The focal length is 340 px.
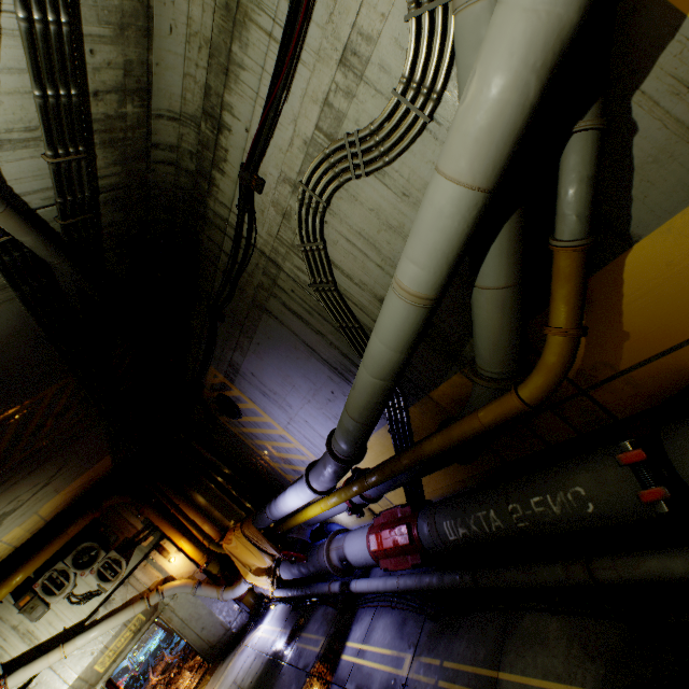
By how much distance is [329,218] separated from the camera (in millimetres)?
4402

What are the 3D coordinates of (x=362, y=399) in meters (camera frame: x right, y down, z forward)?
(0.21, 0.66, 4.11)

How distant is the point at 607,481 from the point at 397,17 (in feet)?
14.8

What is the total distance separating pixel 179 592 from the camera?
11.4 metres

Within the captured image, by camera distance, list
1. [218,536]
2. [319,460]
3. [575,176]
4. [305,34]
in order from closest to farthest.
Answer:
[575,176], [305,34], [319,460], [218,536]

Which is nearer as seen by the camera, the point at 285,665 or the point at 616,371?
the point at 616,371

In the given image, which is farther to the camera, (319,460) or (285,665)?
(285,665)

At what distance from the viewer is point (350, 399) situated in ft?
14.2

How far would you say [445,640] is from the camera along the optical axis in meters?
4.32

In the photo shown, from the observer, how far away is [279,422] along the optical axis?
8.02 meters

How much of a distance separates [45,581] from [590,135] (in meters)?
15.6

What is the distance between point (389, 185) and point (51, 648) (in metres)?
15.2

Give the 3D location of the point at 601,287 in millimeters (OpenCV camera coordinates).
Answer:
(2479, -546, 3326)

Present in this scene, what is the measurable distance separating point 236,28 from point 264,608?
14182 mm

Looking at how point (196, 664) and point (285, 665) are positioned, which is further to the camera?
point (196, 664)

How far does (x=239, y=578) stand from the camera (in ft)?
40.0

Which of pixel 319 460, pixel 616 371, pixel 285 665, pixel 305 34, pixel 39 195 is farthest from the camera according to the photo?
pixel 285 665

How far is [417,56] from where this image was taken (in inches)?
120

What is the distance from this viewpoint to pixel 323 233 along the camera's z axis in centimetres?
455

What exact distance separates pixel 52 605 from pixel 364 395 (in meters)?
13.3

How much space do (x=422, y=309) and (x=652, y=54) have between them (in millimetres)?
2347

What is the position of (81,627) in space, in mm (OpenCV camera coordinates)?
(-7999, 8588, 10469)

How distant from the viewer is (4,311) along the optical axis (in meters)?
4.66
